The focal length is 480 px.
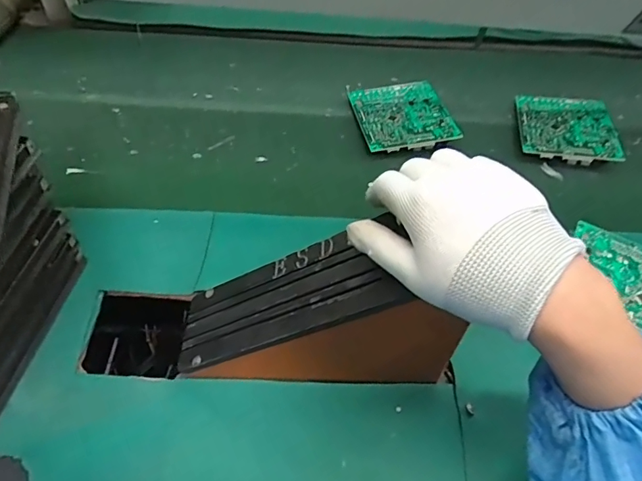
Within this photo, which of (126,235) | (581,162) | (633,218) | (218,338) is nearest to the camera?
(218,338)

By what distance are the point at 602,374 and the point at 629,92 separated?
25.34 inches

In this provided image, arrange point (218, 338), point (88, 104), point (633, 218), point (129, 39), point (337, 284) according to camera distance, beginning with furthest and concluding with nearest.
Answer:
point (633, 218), point (129, 39), point (88, 104), point (218, 338), point (337, 284)

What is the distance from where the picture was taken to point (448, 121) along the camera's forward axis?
60.5cm

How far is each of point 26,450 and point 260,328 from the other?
0.679 ft

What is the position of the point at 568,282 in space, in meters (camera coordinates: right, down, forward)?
(0.127, 0.021, 0.245)

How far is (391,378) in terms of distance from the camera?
17.10 inches

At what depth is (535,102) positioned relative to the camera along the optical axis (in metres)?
0.655

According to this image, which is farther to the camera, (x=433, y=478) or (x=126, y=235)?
(x=126, y=235)

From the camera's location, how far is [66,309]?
44.8 cm

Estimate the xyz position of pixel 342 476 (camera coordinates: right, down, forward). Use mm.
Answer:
(17, 185, 371)

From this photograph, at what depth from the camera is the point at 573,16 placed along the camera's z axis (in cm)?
59.7

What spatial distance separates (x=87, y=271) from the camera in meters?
0.473

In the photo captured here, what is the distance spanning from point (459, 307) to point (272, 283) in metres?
0.172

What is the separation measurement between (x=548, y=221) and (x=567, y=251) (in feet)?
0.074

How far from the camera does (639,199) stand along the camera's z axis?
90.9 centimetres

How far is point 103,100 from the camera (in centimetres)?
65.5

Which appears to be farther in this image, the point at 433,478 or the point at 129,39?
the point at 129,39

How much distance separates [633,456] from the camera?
25.0 centimetres

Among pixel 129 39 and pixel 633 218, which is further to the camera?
pixel 633 218

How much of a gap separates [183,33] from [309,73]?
213 mm

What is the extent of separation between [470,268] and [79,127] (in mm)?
565

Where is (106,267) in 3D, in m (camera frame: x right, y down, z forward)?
(-0.216, 0.027, 0.480)
